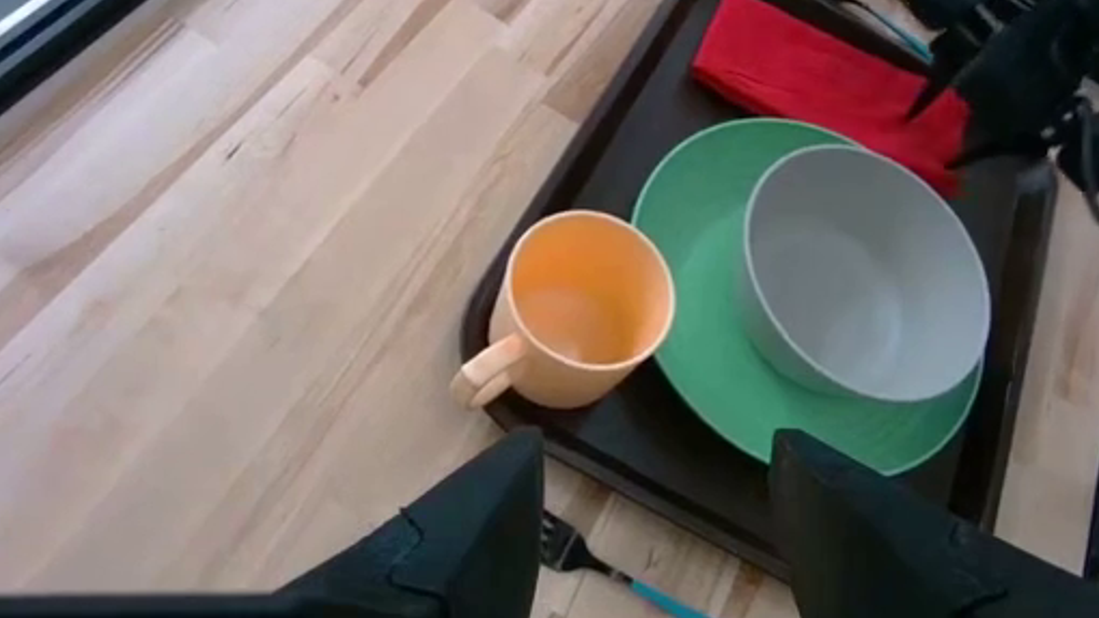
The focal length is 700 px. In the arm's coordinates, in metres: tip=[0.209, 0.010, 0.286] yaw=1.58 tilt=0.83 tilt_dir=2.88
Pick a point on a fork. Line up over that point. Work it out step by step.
Fork: at (567, 556)
Where the gripper would land: (470, 610)
Gap right in the image ≈ 0.050 m
Gap up in the image ≈ 0.030 m
Image right, in the arm's axes = (cos(yaw), sin(yaw)) = (cos(1.58), sin(1.58)) = (-0.009, 1.000)
Image up, in the arm's axes = (-sin(yaw), cos(yaw)) = (-1.000, -0.009)
Move = gap right × image right + gap up × image up = 0.050 × (-0.009, 1.000) + 0.030 × (-1.000, -0.009) = (-0.030, 0.050) m
Goal = tip + move = (0.209, 0.010) + (-0.030, 0.050) = (0.179, 0.060) m
Length of the move = √((-0.030)² + 0.050²) = 0.058 m
Already lined up (within 0.02 m)? 0.058 ≥ 0.02, so no
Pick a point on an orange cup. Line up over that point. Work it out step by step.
Orange cup: at (587, 293)
Where the gripper would land: (470, 610)
Gap right in the image ≈ 0.053 m
Gap up in the image ≈ 0.178 m
Image right, in the arm's axes = (cos(yaw), sin(yaw)) = (cos(1.58), sin(1.58)) = (-0.009, 1.000)
Image up, in the arm's axes = (-sin(yaw), cos(yaw)) = (-1.000, -0.009)
Move = gap right × image right + gap up × image up = 0.053 × (-0.009, 1.000) + 0.178 × (-1.000, -0.009) = (-0.178, 0.051) m
Goal = tip + move = (0.209, 0.010) + (-0.178, 0.051) = (0.031, 0.061) m
Length of the move = √((-0.178)² + 0.051²) = 0.185 m
Already lined up (within 0.02 m)? 0.185 ≥ 0.02, so no
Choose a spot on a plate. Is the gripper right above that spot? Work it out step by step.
Plate: at (744, 399)
Where the gripper would land: (470, 610)
Gap right in the image ≈ 0.162 m
Gap up in the image ≈ 0.129 m
Image right, in the arm's axes = (cos(yaw), sin(yaw)) = (cos(1.58), sin(1.58)) = (-0.009, 1.000)
Image up, in the arm's axes = (-sin(yaw), cos(yaw)) = (-1.000, -0.009)
Move = gap right × image right + gap up × image up = 0.162 × (-0.009, 1.000) + 0.129 × (-1.000, -0.009) = (-0.130, 0.161) m
Goal = tip + move = (0.209, 0.010) + (-0.130, 0.161) = (0.079, 0.171) m
Length of the move = √((-0.130)² + 0.161²) = 0.207 m
Lined up (within 0.02 m)? 0.207 ≥ 0.02, so no
